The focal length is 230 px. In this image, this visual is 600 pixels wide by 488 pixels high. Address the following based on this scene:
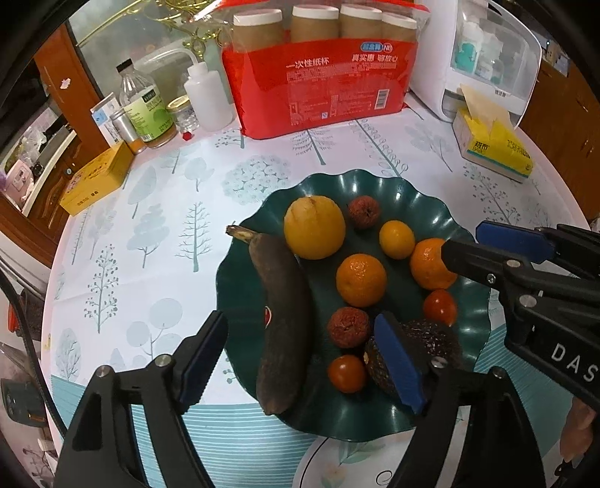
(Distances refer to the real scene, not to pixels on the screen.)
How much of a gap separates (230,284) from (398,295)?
0.142 metres

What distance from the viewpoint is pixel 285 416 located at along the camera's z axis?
13.1 centimetres

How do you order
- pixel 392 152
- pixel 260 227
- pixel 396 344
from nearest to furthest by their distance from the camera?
pixel 396 344
pixel 260 227
pixel 392 152

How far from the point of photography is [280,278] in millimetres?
174

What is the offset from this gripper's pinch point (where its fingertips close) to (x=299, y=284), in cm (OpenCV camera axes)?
(0.1, -1.1, 4.7)

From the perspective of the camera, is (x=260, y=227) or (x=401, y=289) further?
(x=260, y=227)

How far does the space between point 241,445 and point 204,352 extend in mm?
137

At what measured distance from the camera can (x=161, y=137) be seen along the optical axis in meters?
0.339

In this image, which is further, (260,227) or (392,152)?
(392,152)

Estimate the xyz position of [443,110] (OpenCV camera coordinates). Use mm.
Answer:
(260, -257, 293)

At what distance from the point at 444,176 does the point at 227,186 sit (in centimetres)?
28.5

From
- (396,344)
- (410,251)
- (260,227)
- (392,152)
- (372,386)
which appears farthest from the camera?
(392,152)

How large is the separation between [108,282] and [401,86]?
0.517 metres

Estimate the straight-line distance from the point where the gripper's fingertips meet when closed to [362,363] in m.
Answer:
0.065

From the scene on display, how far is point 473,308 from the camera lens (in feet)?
0.513

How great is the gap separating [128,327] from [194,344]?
0.195m

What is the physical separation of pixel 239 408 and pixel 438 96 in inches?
19.93

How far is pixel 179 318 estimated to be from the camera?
0.657ft

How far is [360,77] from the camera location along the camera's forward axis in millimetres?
239

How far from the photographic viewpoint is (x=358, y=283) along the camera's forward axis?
160 mm

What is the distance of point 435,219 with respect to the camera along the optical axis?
0.200 m

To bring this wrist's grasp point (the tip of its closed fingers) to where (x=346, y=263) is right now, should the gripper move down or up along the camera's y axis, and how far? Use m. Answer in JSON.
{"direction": "up", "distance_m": 0.028}

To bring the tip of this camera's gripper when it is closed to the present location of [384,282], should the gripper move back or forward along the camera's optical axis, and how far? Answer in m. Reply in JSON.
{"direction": "forward", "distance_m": 0.032}

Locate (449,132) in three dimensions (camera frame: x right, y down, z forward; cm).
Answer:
(26.4, -21.3, 29.8)

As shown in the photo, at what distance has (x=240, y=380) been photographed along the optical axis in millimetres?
144

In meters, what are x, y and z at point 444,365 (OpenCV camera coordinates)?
(0.055, 0.042, 0.067)
